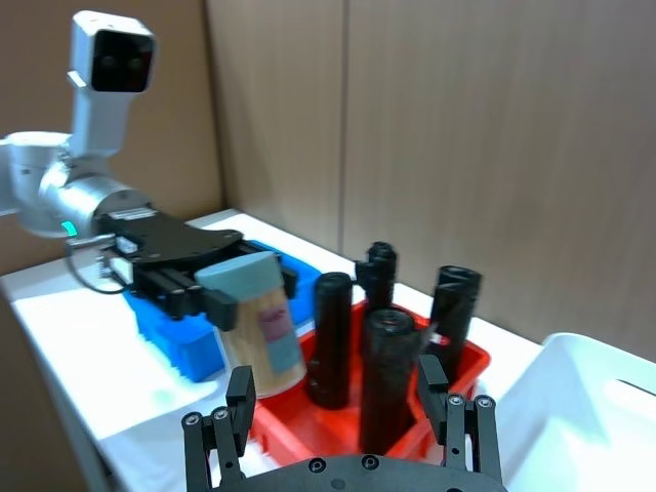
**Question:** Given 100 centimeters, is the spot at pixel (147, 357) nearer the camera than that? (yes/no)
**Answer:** Yes

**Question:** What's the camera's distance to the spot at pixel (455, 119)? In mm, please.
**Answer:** Depth: 562 millimeters.

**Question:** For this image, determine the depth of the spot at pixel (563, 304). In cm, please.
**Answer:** That's 53.8 centimeters.

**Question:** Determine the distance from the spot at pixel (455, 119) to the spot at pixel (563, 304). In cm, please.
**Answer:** I'd say 29.2 centimeters.

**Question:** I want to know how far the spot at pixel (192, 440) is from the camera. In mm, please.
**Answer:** 132 millimeters.

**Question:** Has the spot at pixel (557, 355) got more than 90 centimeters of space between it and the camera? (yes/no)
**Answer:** No

